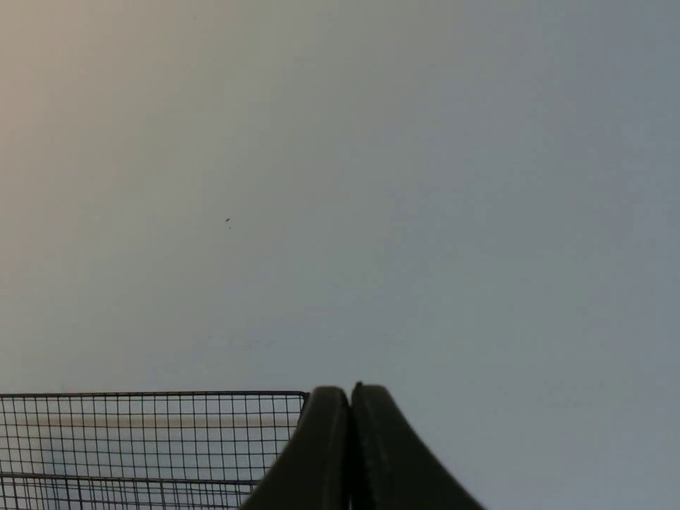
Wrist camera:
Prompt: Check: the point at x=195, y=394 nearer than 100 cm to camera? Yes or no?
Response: yes

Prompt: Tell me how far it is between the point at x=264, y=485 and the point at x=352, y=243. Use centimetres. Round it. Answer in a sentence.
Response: It comes to 47 cm.

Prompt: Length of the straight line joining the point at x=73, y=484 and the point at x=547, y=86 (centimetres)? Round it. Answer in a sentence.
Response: It's about 56 cm.

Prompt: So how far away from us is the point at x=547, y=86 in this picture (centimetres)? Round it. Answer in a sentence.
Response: Its depth is about 51 cm.

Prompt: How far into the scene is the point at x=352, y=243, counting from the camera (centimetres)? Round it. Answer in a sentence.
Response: The camera is 55 cm from the point at x=352, y=243.

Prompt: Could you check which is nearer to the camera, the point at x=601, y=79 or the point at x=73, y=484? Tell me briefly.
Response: the point at x=601, y=79

